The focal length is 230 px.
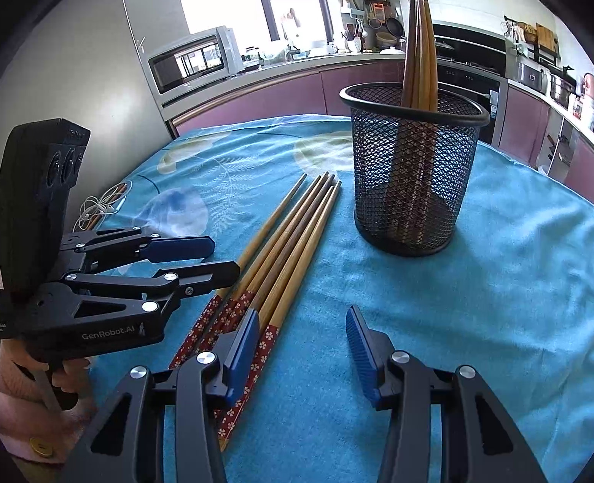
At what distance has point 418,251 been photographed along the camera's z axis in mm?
141

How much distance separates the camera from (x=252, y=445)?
0.271ft

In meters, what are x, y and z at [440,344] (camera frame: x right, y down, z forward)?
(0.077, 0.054, 0.100)

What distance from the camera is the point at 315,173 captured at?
0.235 metres

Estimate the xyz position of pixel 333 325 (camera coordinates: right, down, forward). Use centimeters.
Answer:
(2.0, 4.7, 12.4)

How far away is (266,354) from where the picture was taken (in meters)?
0.115

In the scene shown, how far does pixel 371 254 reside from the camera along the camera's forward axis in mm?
153

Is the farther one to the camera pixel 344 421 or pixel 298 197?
pixel 298 197

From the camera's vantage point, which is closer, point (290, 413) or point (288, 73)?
point (290, 413)

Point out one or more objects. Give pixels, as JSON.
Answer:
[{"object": "microwave", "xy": [196, 64]}, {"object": "white cable", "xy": [101, 206]}]

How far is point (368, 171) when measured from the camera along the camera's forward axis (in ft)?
0.425

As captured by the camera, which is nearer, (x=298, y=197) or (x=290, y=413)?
(x=290, y=413)

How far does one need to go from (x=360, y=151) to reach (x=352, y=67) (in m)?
1.324

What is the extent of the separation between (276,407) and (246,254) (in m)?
0.107

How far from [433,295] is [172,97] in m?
0.980

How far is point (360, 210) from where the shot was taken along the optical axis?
0.527ft

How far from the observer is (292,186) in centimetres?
22.8

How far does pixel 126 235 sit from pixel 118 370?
0.349 ft
